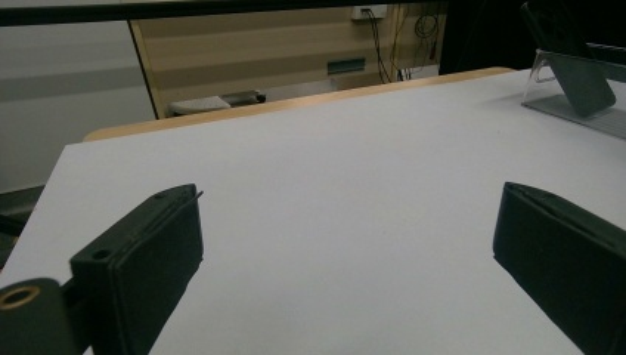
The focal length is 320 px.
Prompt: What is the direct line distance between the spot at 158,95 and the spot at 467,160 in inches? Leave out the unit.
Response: 52.4

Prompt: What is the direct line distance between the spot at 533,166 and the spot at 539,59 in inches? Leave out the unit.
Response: 7.3

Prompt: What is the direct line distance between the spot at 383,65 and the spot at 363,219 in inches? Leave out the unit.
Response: 63.4

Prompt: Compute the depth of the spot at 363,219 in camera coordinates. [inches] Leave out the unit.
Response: 9.6

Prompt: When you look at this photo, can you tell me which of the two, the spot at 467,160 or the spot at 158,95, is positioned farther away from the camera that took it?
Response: spot at 158,95

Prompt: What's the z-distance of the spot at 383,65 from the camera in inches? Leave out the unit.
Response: 66.6

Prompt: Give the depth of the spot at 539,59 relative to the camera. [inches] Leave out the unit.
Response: 15.9

